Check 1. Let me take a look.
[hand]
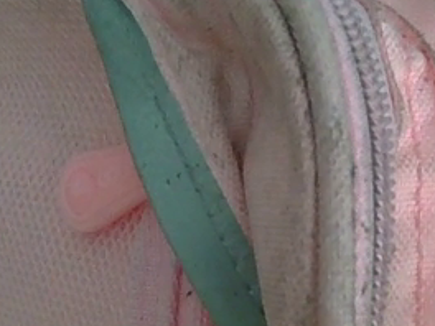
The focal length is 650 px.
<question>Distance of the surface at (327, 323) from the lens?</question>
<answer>0.072 metres</answer>
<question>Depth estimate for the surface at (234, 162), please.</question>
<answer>0.093 metres</answer>
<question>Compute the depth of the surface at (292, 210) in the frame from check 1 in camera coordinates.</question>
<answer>0.079 metres</answer>
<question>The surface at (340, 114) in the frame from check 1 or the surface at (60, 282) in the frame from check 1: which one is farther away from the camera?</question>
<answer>the surface at (60, 282) in the frame from check 1</answer>
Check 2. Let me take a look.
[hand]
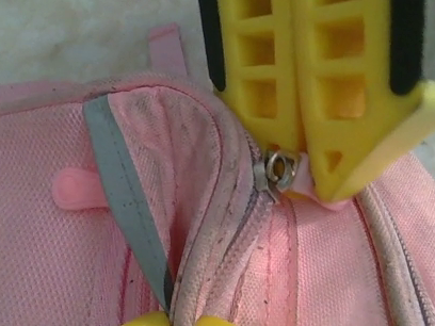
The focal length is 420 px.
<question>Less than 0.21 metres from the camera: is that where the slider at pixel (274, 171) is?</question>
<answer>yep</answer>
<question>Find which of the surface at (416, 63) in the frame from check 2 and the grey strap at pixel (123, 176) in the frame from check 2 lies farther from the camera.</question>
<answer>the grey strap at pixel (123, 176) in the frame from check 2</answer>
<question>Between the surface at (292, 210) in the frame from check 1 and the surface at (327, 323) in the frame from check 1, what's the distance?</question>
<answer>0.014 metres</answer>
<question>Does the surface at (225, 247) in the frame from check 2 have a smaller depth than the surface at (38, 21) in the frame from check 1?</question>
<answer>yep</answer>
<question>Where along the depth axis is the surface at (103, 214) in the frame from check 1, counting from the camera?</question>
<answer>0.107 metres</answer>
